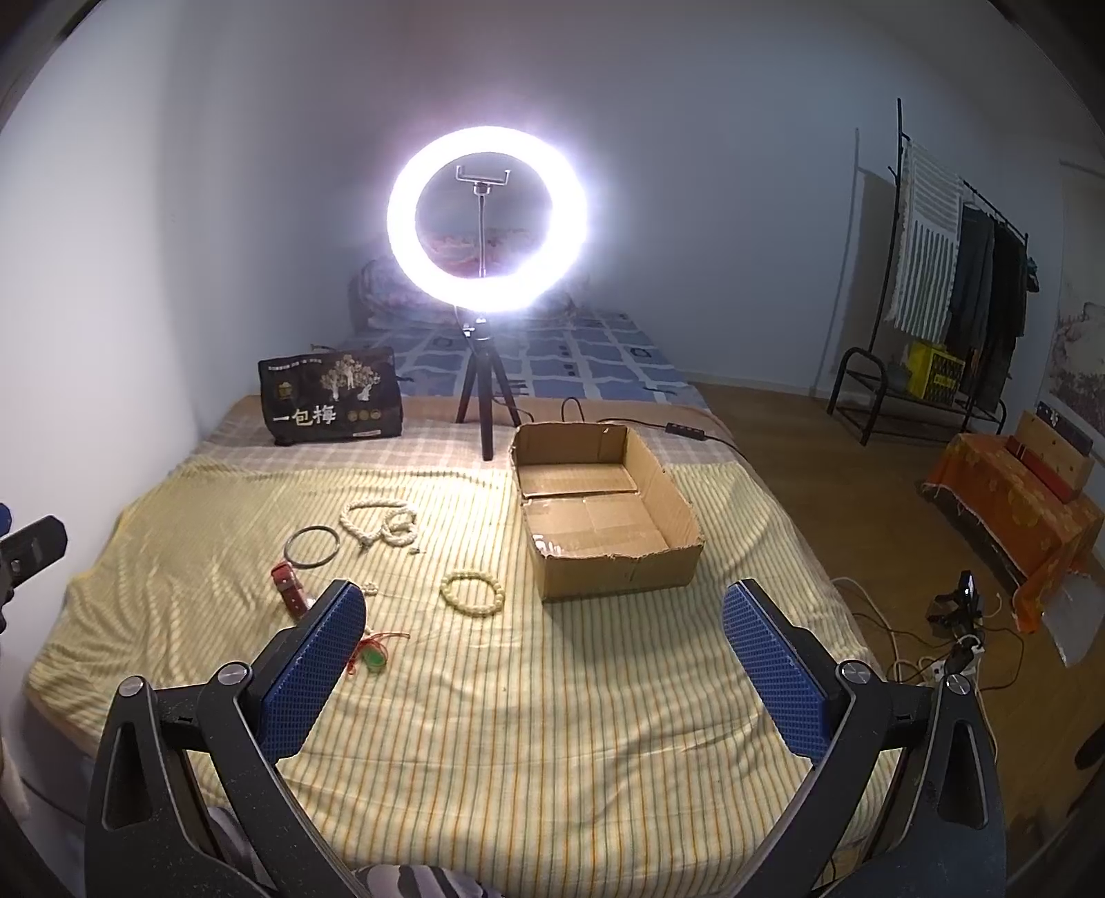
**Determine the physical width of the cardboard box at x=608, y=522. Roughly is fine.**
Looks like 19 cm.

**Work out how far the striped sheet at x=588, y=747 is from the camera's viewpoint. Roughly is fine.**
That's 27 cm.

